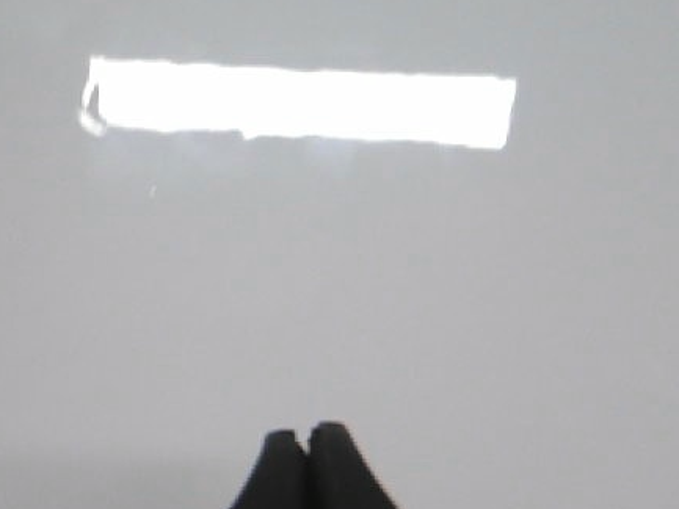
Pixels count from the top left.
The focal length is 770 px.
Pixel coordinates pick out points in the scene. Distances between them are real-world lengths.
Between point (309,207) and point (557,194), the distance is 0.09 m.
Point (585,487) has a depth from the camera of 0.25 m.
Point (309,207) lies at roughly 0.26 m from the camera.
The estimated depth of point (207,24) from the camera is 0.27 m.
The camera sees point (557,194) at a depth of 0.27 m.
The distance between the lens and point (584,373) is 0.26 m.
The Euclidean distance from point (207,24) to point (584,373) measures 0.18 m.
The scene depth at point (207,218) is 0.25 m.
